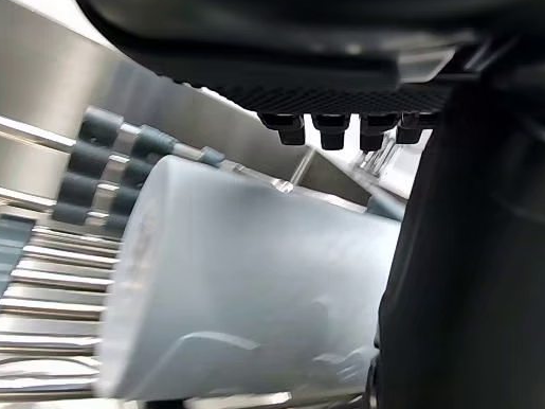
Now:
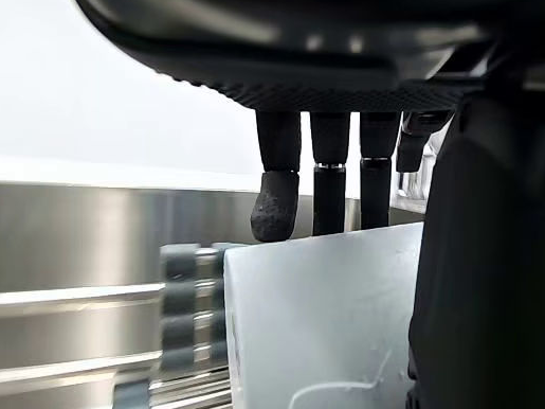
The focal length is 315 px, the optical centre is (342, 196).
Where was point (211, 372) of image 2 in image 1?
[100, 238]
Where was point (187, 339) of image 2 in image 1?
[85, 200]
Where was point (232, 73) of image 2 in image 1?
on the gripper
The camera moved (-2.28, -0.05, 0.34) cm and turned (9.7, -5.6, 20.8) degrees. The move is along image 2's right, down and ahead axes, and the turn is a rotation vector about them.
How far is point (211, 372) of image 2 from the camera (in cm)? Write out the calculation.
In image 1: (100, 238)
Lens distortion: small
With the camera's turn undone = (100, 238) rotated by (-9.7, 5.6, -20.8) degrees = (172, 367)
Disparity in x = 172 - 211 = -39 px
Pixels from centre = 172 - 342 = -170 px
Depth = (focal length * move right - pixels from centre * move ahead) / disparity = (315 * (-2.28) - (-170) * 0.34) / (-39) = (-718.2 - (-57.8)) / (-39) = -660.4 / (-39) = 16.9 cm
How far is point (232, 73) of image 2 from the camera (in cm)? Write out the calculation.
In image 1: it moves with the camera, so can't triangulate
Estimated depth: about 6.0 cm
